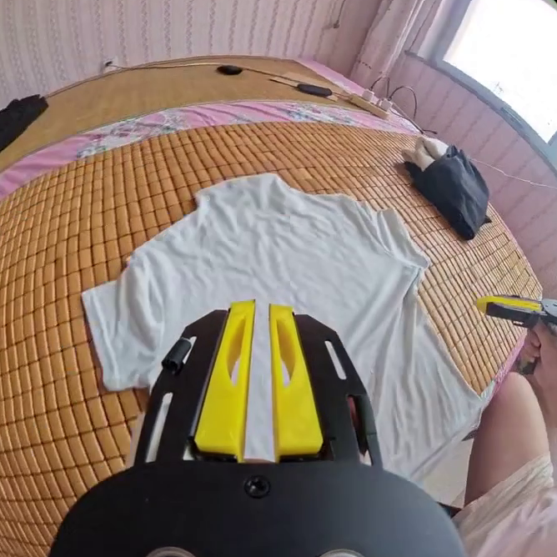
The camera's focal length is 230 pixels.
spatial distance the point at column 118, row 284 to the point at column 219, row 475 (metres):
0.348
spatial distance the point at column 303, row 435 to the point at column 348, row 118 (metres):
1.009
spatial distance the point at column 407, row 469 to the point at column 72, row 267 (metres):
0.628
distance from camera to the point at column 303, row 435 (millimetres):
58
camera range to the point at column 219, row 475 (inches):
1.7
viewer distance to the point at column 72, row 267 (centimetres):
30.0
